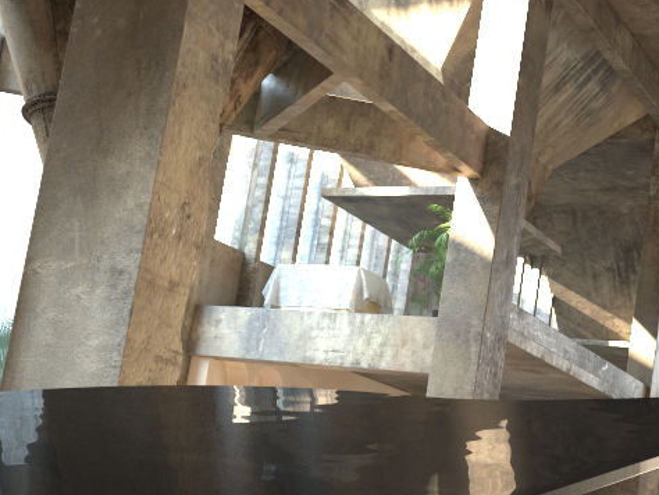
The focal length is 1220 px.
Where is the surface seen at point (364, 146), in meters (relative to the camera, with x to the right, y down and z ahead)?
(0.42, -1.19, 14.76)

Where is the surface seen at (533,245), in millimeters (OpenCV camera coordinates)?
(3223, -19, 19596)

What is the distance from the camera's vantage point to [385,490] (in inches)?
43.6

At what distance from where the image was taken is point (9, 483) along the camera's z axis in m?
1.13

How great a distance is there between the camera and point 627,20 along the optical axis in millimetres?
18691

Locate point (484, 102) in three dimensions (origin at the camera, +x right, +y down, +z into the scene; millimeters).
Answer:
(1887, -1762, 15204)

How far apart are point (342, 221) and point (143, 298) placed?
53.6m

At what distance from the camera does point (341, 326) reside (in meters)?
15.8

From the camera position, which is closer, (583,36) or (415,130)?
(415,130)

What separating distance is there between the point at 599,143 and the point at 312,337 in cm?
880

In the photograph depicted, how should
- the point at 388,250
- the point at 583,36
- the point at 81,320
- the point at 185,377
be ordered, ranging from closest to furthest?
the point at 81,320
the point at 185,377
the point at 583,36
the point at 388,250

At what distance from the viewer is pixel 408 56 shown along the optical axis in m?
13.2

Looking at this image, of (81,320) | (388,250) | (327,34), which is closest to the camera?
(81,320)

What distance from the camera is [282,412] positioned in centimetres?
168

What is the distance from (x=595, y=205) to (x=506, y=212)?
1191 cm

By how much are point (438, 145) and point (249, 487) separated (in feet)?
42.6

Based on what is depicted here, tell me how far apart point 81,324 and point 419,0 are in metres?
10.2

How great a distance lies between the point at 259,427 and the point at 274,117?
12.5 m

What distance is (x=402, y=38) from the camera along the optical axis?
17.6 m

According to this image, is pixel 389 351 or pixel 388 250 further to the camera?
pixel 388 250

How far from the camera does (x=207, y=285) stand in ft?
57.6

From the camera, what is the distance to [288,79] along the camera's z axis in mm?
13712

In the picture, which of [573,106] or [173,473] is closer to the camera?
[173,473]
